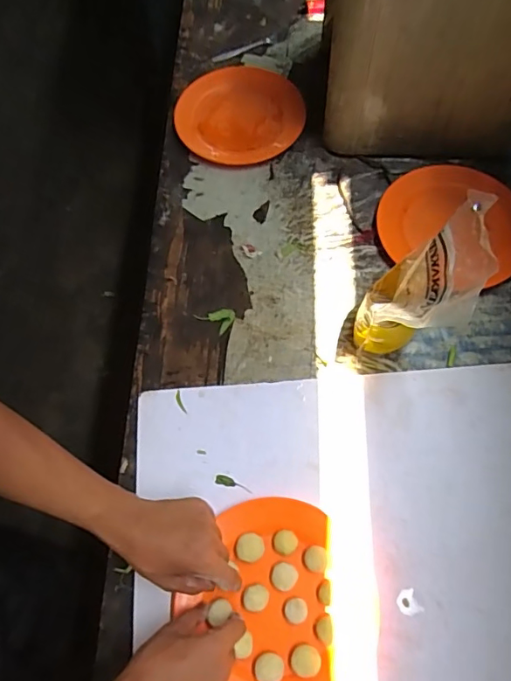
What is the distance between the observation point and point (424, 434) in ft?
2.131

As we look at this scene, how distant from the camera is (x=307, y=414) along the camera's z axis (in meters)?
0.662

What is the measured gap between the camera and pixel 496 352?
0.701 metres

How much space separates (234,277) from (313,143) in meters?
0.290

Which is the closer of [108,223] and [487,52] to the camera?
[487,52]

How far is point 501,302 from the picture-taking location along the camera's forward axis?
729 mm

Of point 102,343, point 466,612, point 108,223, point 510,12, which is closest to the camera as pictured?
point 466,612

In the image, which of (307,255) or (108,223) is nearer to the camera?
(307,255)

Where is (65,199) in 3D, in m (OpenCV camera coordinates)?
(-0.649, -0.479, 1.713)

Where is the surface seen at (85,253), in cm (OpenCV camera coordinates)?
(-54.9, -27.9, 162.2)

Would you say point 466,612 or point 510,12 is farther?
point 510,12

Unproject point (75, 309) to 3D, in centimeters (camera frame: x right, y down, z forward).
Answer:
(-55.1, -9.4, 154.0)

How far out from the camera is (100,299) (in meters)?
1.544

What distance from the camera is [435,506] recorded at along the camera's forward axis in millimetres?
615

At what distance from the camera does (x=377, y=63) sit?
2.274 feet

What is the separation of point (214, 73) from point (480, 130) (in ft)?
1.501

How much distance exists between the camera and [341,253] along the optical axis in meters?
0.768

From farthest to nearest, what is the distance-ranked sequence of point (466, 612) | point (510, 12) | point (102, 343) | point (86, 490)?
1. point (102, 343)
2. point (510, 12)
3. point (466, 612)
4. point (86, 490)

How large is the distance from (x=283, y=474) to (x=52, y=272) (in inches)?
48.83

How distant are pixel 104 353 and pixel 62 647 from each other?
2.948 feet

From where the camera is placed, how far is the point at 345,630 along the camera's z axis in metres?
0.559

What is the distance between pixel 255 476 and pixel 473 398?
307 mm

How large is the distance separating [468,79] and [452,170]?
0.131 meters
